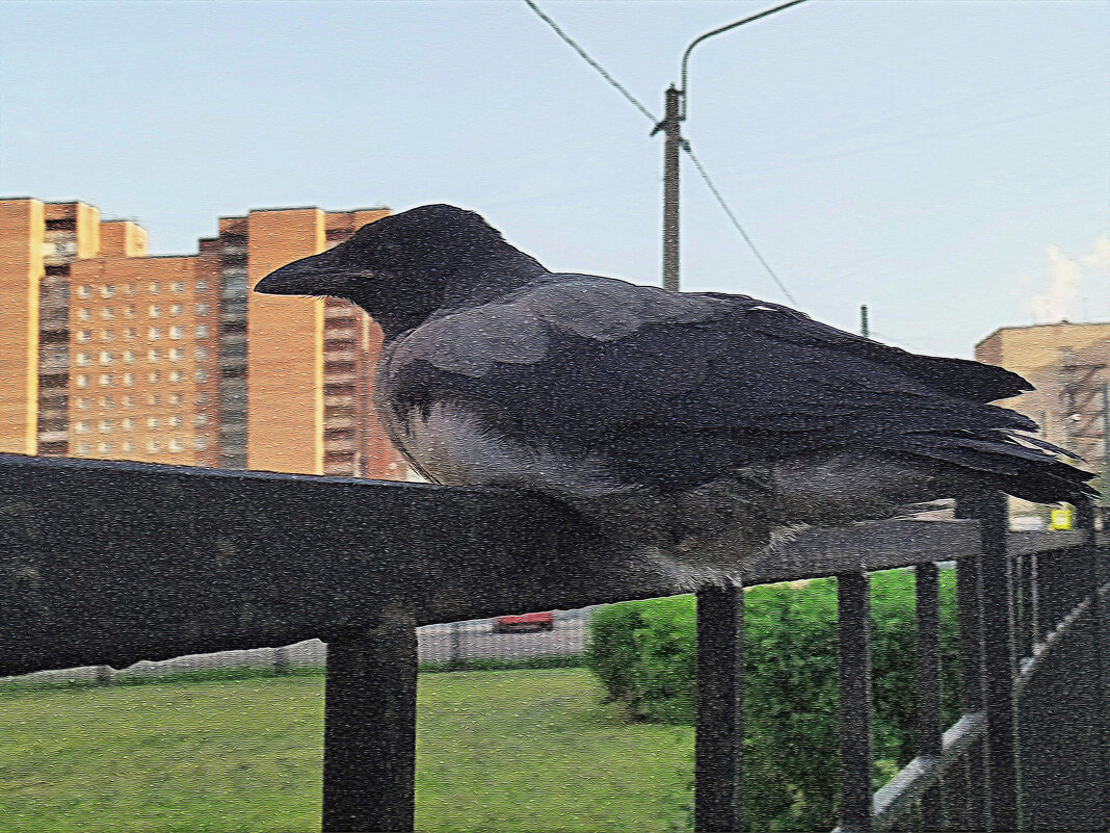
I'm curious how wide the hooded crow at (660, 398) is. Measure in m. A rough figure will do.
0.12
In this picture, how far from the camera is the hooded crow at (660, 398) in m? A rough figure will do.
0.73
